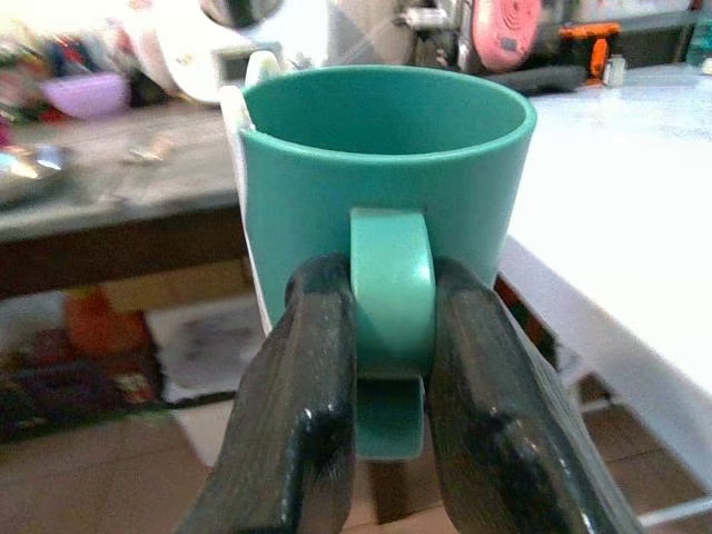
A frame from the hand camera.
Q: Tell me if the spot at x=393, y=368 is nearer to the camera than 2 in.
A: No
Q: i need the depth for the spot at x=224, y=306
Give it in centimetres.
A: 102.1 cm
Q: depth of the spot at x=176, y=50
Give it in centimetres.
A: 81.0 cm
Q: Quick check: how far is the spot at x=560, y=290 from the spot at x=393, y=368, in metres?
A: 0.230 m
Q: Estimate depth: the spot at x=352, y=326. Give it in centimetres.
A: 7.2 cm
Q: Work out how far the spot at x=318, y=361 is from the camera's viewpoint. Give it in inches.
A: 2.5 in
